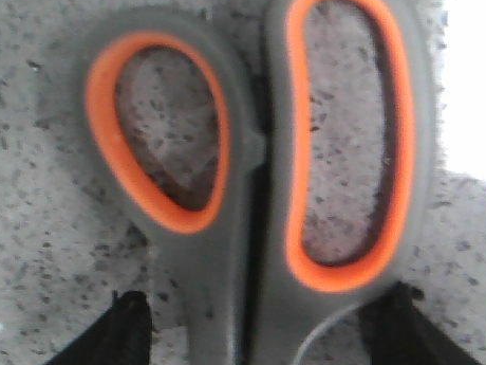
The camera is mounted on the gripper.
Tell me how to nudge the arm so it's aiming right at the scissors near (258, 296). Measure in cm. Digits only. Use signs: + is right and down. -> [-0.1, -0.4]
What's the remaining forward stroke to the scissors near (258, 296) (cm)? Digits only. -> 0.7
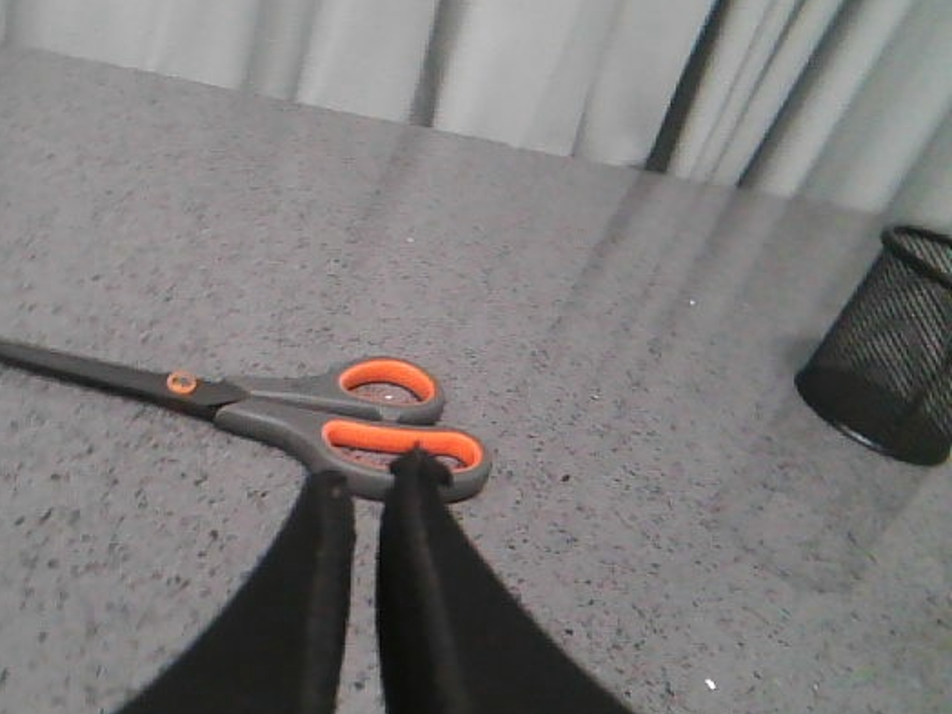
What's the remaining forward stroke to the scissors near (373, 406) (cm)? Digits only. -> 21.6
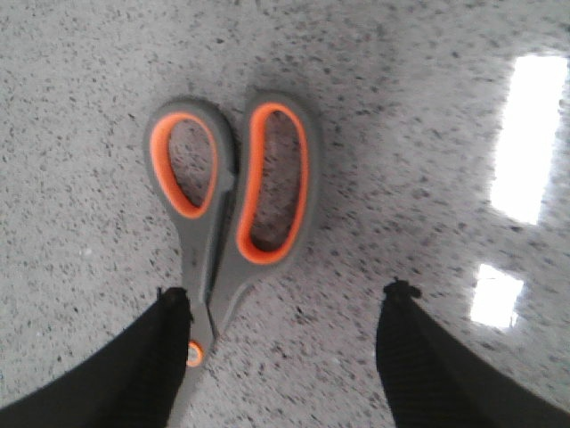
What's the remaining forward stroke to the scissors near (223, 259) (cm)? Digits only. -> 7.1
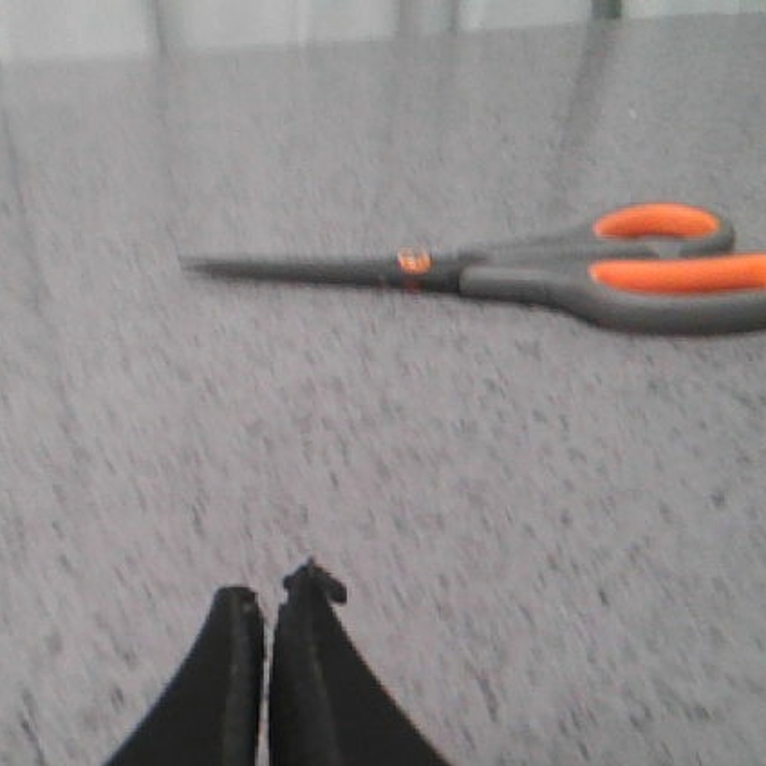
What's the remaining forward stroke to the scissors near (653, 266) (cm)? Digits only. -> 17.5
